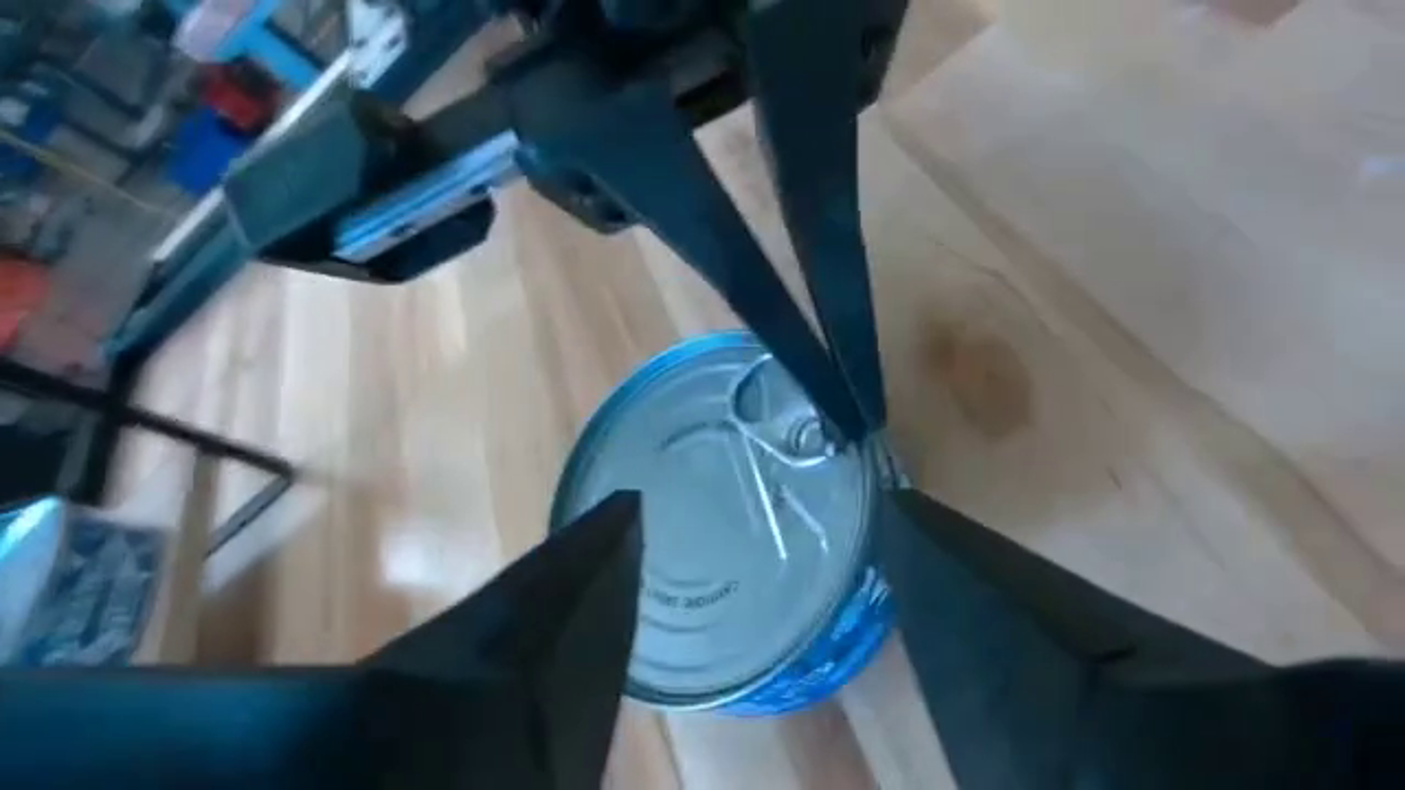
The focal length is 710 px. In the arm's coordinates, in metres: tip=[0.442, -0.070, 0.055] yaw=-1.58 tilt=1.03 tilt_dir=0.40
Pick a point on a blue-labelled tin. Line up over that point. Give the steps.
Blue-labelled tin: pixel (762, 595)
Spot straight below the gripper: (857, 579)
Gap right in the image ≈ -0.021 m
Gap up in the image ≈ 0.000 m
Image right, in the arm's axes = (cos(yaw), sin(yaw)) = (cos(-1.58), sin(-1.58)) = (-0.009, -1.000)
Image up, in the arm's axes = (-sin(yaw), cos(yaw)) = (1.000, -0.009)
Move = gap right × image right + gap up × image up = -0.021 × (-0.009, -1.000) + 0.000 × (1.000, -0.009) = (0.000, 0.021) m
New position = tip + move = (0.442, -0.070) + (0.000, 0.021) = (0.442, -0.049) m
Length of the move = √(0.000² + 0.021²) = 0.021 m
Lined up to begin with (within 0.02 m)? 0.021 ≥ 0.02, so no
